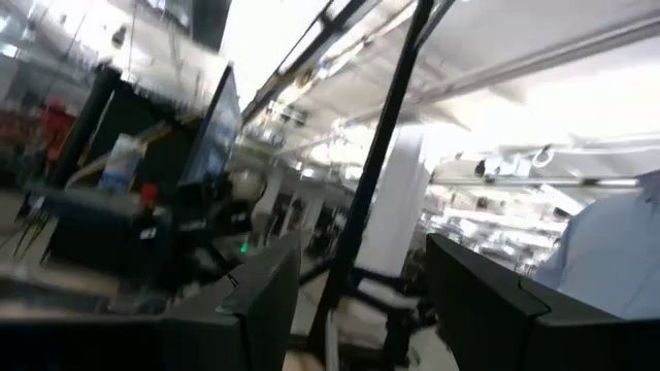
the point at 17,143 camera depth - 8.6 feet
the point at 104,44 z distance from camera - 10.6 feet
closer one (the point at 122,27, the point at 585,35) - The point at 585,35
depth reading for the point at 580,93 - 8.6 feet
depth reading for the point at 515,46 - 7.7 feet
